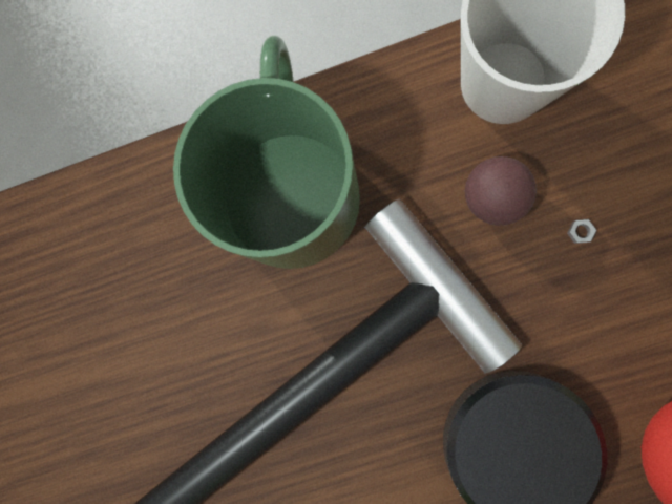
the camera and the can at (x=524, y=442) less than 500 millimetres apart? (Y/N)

Y

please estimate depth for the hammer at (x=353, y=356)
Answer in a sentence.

The distance between the lens and the hammer at (x=353, y=356) is 403 millimetres.

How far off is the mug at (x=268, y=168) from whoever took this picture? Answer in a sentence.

The range from the camera to the mug at (x=268, y=168) is 437 millimetres.

